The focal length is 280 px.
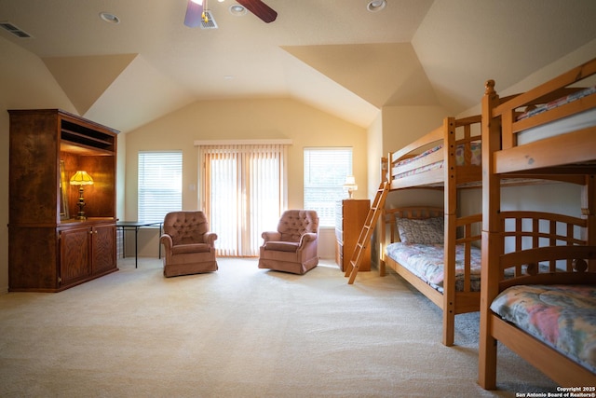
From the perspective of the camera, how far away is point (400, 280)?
398 centimetres

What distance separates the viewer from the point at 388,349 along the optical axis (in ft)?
7.06

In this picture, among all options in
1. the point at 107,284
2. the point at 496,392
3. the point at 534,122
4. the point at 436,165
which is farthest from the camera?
the point at 107,284

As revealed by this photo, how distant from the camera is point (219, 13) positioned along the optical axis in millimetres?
3045

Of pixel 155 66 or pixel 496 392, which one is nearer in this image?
pixel 496 392

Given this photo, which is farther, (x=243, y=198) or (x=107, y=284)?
(x=243, y=198)

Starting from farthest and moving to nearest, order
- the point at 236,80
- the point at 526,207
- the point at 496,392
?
the point at 236,80 → the point at 526,207 → the point at 496,392

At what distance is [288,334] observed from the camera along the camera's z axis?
7.90 feet

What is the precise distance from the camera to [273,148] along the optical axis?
559 centimetres

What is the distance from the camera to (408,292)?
3471mm

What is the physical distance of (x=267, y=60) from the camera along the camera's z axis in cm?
407

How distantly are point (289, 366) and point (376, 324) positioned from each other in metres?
1.03

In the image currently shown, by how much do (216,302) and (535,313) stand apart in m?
2.85

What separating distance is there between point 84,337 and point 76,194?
3.22m

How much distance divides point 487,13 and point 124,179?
641cm

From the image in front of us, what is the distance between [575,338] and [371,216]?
316 cm

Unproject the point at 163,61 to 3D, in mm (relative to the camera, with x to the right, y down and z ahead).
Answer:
(-2001, -2049, 4090)

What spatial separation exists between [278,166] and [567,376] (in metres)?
4.90

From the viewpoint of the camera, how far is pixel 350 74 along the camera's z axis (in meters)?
3.98

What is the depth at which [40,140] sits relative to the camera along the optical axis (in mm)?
3529

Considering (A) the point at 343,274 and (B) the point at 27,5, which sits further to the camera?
(A) the point at 343,274

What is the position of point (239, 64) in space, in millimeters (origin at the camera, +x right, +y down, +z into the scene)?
(-895, -2062, 4230)

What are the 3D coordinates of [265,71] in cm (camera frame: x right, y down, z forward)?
(-52, -206, 444)
